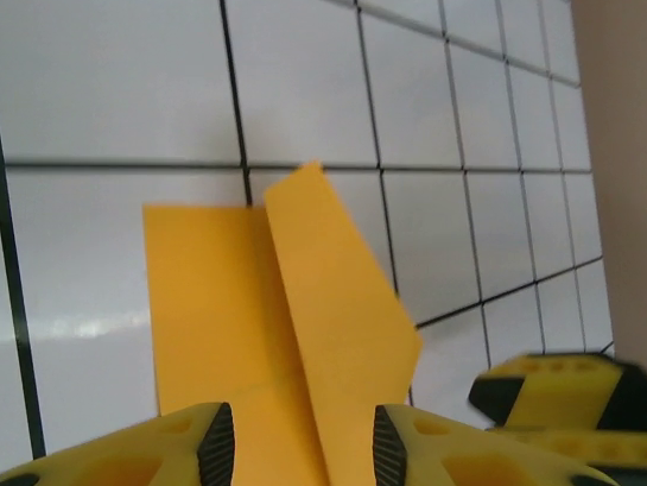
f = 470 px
Input: How far past the fingertips, in the pointing direction, is the orange paper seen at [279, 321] in centimetres?
Output: 11.8 cm
Input: Is the orange paper sitting left or right of the fingertips?
Output: left
